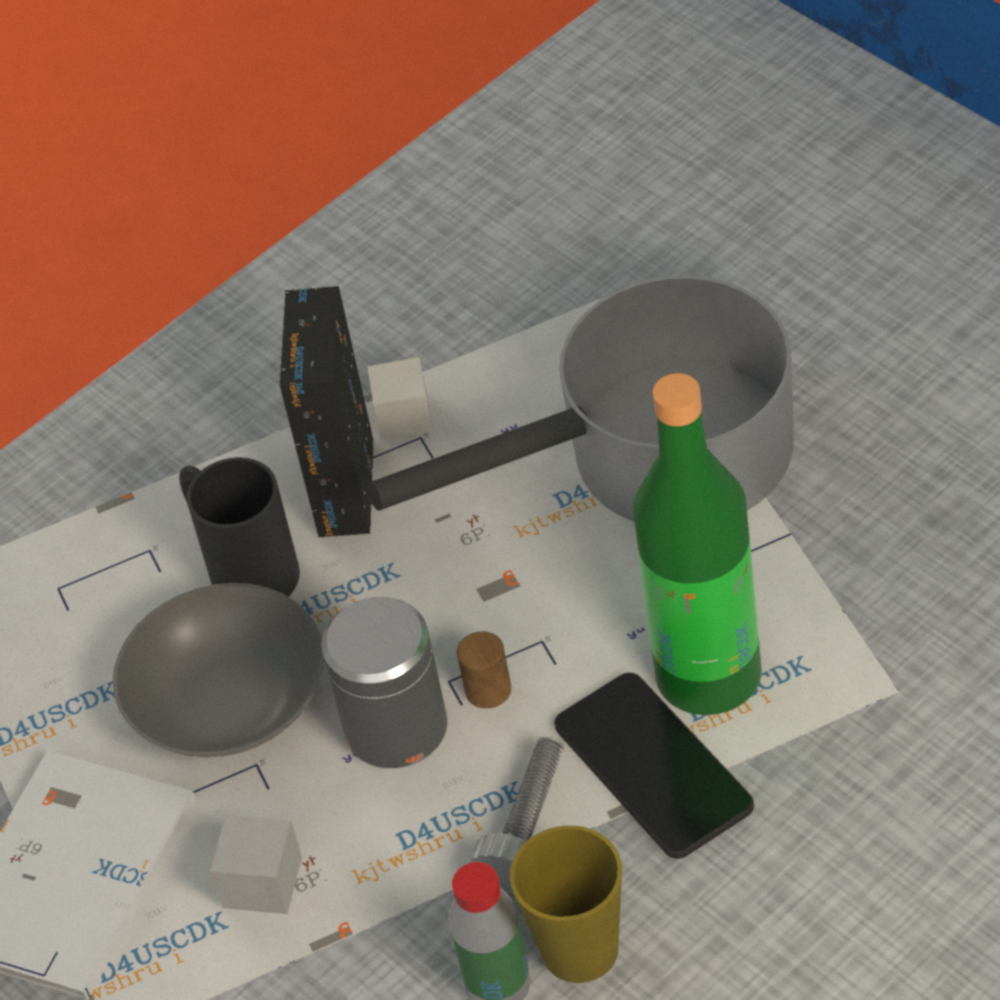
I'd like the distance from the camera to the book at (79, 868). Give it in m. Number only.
2.22
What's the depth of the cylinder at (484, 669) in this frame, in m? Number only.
2.24
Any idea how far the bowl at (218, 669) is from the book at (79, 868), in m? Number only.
0.19
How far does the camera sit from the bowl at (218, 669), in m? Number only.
2.33
